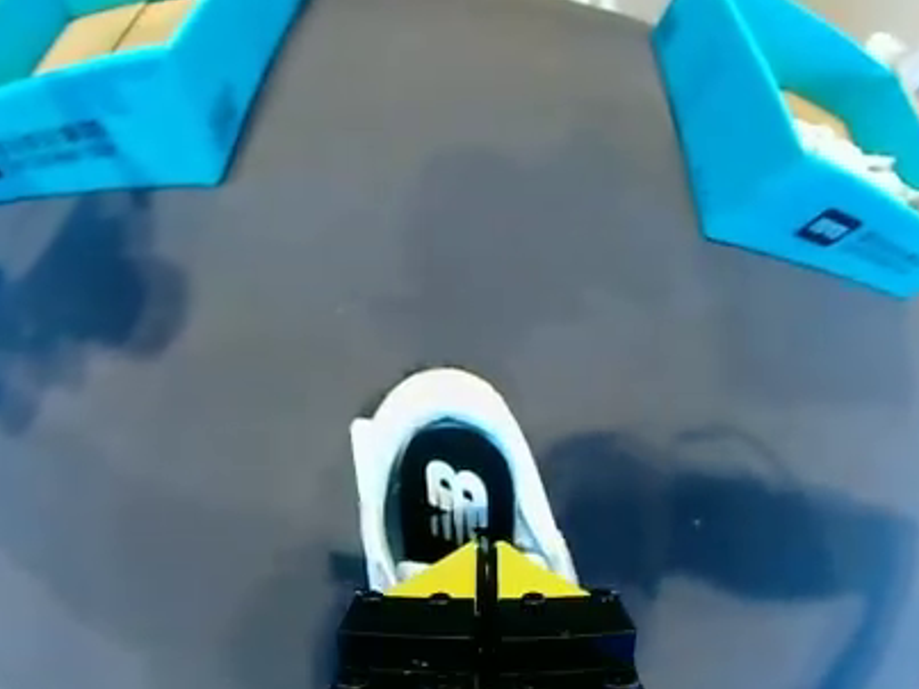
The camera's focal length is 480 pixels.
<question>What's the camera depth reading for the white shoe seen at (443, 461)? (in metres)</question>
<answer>Depth: 0.22m.</answer>
